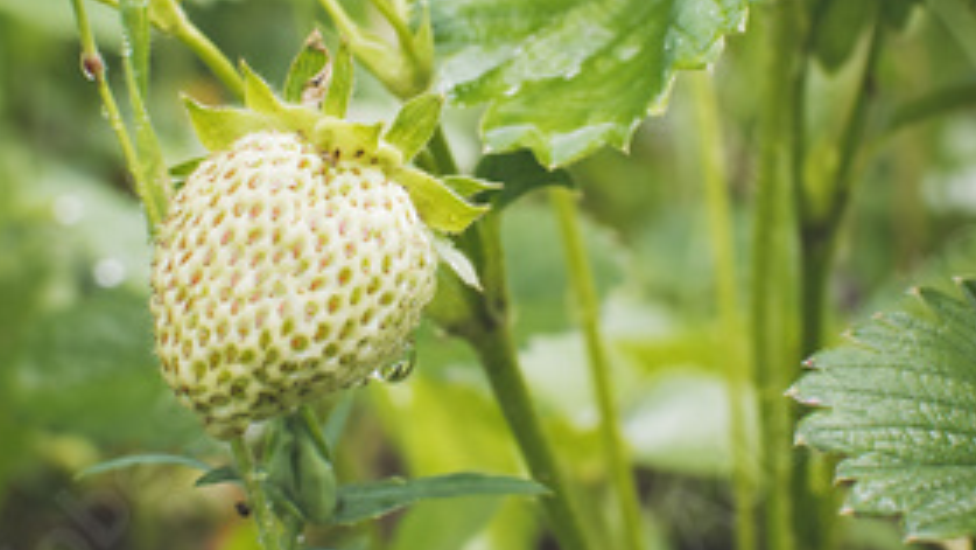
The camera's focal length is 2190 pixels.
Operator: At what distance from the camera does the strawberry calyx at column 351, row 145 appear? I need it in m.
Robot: I'd say 0.171 m.
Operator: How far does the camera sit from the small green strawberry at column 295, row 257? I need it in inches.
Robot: Depth: 6.3 in.
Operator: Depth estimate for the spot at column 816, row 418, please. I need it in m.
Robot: 0.176 m from the camera.
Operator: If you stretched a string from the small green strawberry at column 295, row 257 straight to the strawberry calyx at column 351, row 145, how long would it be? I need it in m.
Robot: About 0.013 m.
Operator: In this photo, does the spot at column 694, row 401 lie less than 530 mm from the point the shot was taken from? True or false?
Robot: true
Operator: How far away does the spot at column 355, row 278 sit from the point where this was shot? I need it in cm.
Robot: Close to 16.1 cm.
